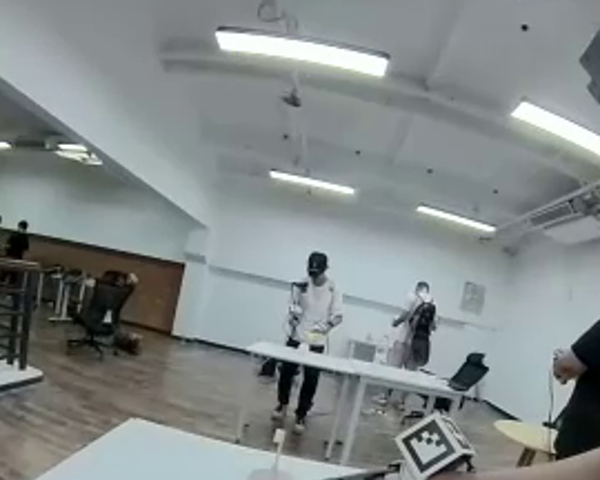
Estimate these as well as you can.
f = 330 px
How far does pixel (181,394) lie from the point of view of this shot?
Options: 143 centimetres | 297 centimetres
297 centimetres
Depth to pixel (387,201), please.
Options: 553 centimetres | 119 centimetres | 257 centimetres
553 centimetres
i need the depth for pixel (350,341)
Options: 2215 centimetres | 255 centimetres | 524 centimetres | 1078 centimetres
524 centimetres
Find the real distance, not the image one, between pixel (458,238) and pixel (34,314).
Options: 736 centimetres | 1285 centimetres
736 centimetres
